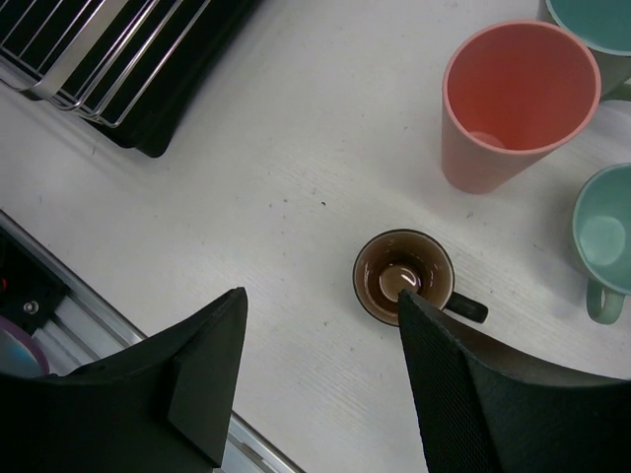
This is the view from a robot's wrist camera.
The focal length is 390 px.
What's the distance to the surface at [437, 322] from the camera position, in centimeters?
10.6

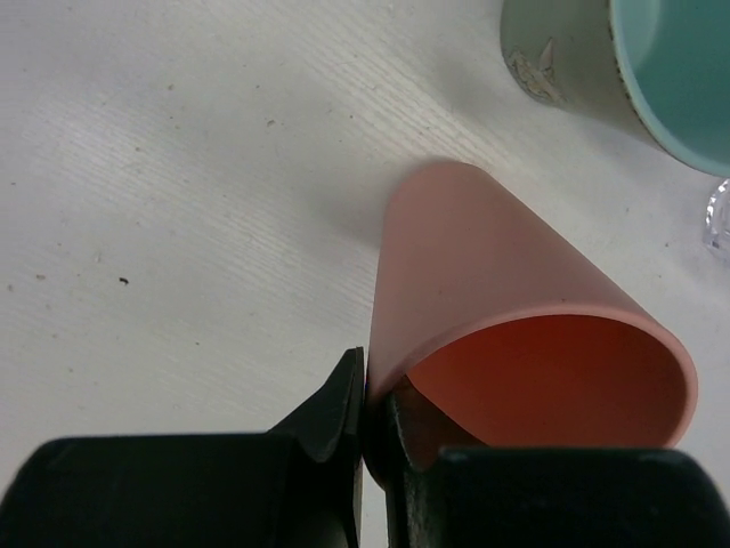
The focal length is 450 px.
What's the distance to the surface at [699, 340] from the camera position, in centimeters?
28.5

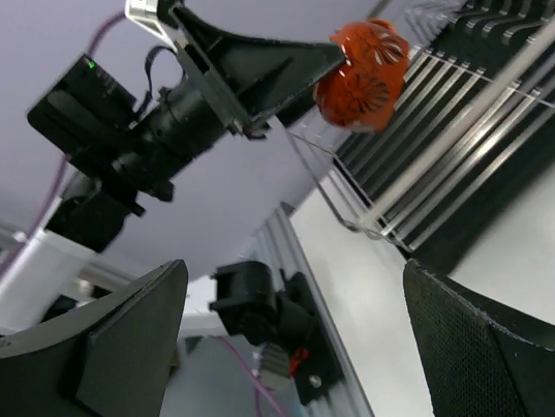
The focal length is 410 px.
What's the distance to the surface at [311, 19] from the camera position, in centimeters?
63.3

